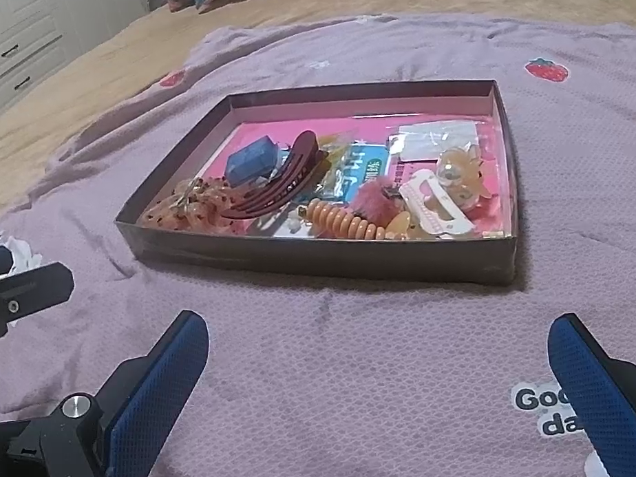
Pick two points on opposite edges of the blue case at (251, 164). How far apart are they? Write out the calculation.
Physical span ≈ 5.2 cm
Endpoints: (225, 179), (280, 149)
Apparent span = sqrt((280 - 225)^2 + (179 - 149)^2) = 63 px
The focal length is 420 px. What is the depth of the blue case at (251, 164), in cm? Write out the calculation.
Depth = focal length * physical span / apparent span = 420 * 5.2 / 63 = 34.7 cm
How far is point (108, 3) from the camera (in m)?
2.15
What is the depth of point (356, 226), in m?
0.28
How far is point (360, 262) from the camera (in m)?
0.26
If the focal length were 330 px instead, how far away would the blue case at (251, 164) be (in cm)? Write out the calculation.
Depth = focal length * physical span / apparent span = 330 * 5.2 / 63 = 27.2 cm
